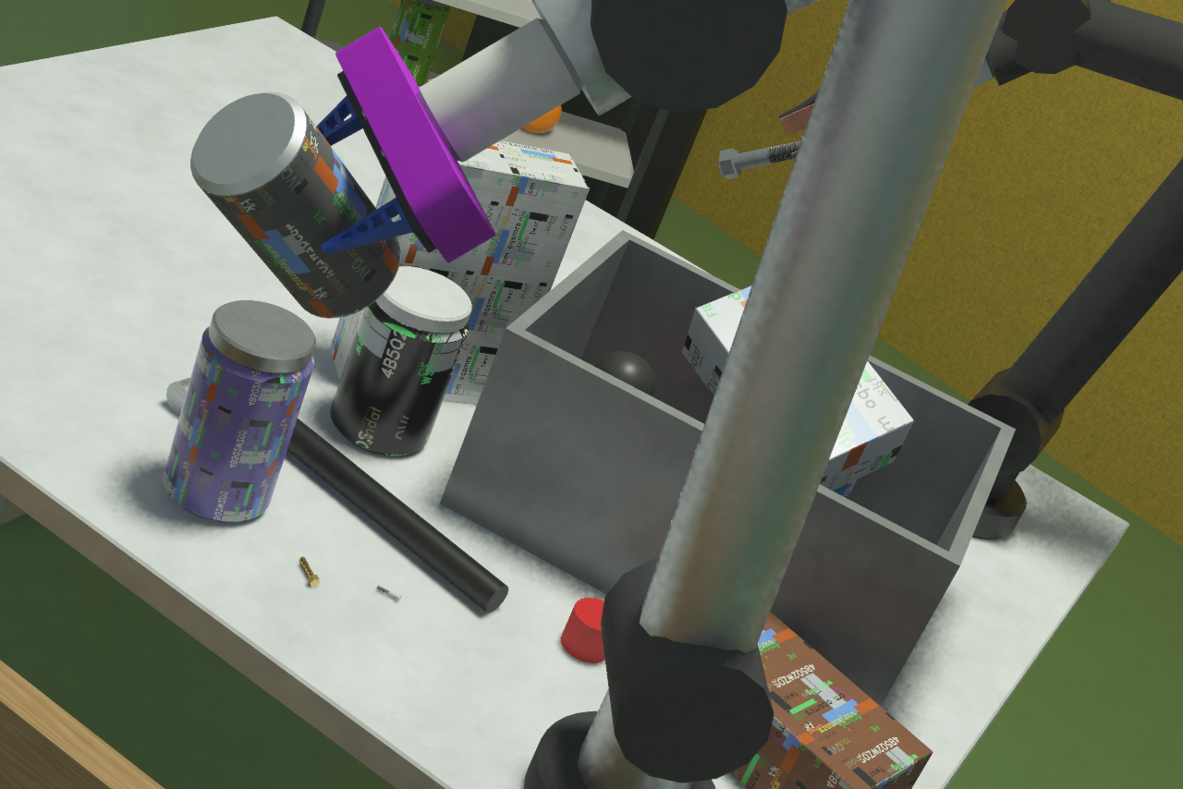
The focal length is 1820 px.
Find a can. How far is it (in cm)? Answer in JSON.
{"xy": [292, 202], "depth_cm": 92.1}
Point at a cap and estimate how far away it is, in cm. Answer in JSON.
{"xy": [585, 631], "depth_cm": 134.0}
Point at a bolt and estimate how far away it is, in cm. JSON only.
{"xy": [753, 158], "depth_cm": 172.5}
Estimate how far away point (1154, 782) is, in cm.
314.2
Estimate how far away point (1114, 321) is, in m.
1.60
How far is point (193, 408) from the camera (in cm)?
130.0
